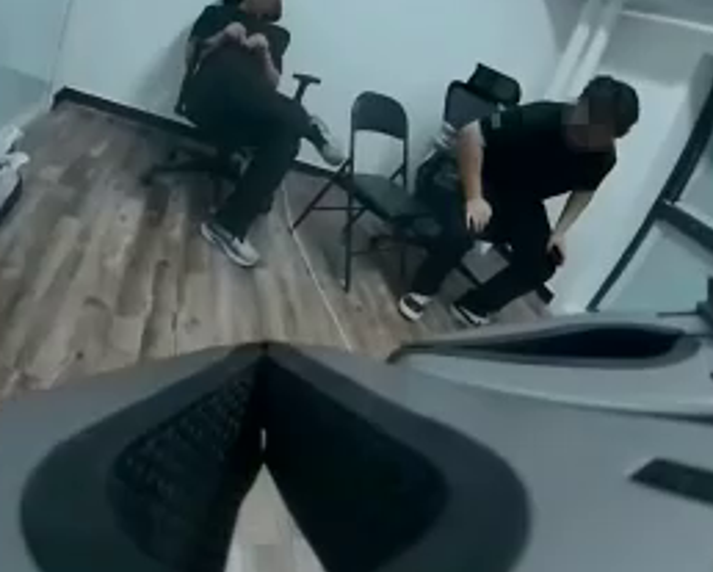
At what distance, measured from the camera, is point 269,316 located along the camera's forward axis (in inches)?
60.23

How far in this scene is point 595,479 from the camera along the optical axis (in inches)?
2.36

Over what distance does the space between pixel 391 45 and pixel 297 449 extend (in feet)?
8.848

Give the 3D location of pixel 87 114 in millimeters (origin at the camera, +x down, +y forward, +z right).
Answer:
(-922, 1934, -1556)

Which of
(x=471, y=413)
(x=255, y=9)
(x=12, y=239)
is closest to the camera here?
(x=471, y=413)

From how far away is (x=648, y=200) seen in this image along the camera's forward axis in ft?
8.401

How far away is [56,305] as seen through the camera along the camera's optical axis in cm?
105.0

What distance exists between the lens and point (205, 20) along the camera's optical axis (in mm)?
1713

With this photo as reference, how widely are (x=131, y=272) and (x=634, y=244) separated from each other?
297.8 cm

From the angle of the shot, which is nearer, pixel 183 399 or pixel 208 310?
pixel 183 399

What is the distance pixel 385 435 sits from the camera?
80 mm

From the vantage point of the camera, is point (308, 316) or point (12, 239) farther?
point (308, 316)

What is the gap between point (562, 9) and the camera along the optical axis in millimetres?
2626

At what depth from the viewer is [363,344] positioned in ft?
5.477

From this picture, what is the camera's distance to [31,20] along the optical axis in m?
1.120

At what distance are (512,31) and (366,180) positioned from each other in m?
1.797

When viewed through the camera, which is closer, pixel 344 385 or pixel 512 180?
pixel 344 385

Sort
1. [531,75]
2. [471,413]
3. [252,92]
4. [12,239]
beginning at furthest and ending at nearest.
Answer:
[531,75] → [252,92] → [12,239] → [471,413]

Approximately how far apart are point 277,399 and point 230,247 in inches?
64.40

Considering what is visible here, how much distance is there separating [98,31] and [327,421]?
8.172 ft

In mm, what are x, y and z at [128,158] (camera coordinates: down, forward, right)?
(-596, 1824, -1147)

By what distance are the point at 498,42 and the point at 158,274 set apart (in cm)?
267.7

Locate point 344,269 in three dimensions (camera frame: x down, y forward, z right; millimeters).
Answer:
(-76, 2037, -57)
